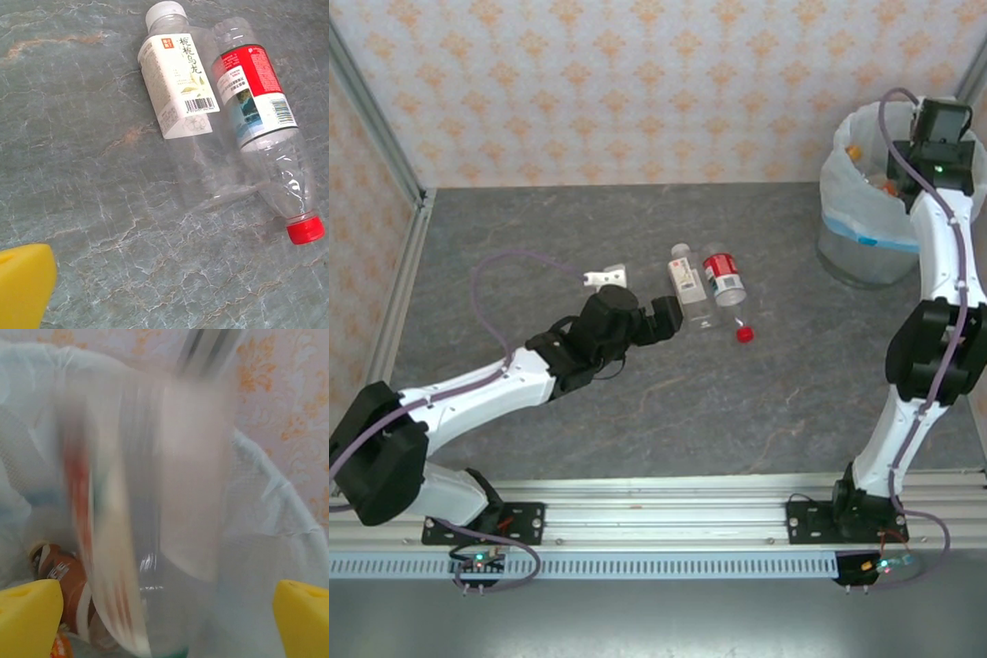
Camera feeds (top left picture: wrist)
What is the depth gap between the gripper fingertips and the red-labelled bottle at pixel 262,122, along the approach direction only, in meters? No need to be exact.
0.20
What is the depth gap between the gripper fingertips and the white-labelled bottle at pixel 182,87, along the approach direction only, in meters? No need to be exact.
0.18
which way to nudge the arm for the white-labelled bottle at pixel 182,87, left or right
left
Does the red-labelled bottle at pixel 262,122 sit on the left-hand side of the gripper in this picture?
no
